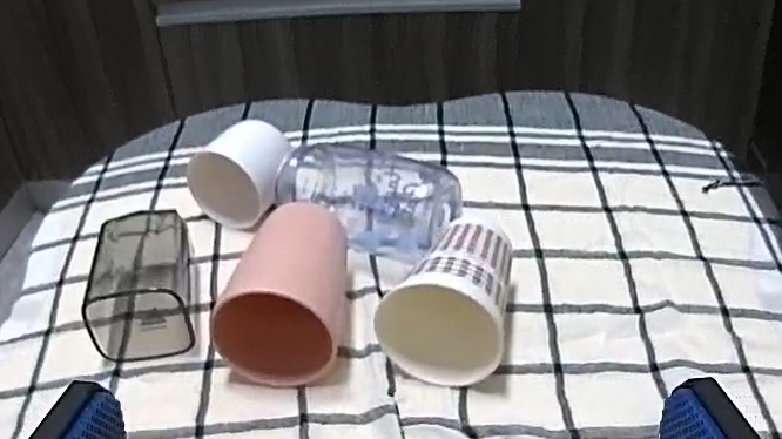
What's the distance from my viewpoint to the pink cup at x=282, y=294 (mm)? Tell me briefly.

387 mm, roughly.

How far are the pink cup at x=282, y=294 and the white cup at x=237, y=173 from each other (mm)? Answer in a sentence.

I'd say 161 mm.

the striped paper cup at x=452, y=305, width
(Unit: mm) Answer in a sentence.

It measures about 70 mm.

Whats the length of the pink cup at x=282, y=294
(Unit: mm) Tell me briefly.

Somewhere around 119 mm.

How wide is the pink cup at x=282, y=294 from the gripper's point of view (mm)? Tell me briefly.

Around 73 mm across.

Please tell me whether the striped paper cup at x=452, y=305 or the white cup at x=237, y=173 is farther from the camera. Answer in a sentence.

The farther one is the white cup.

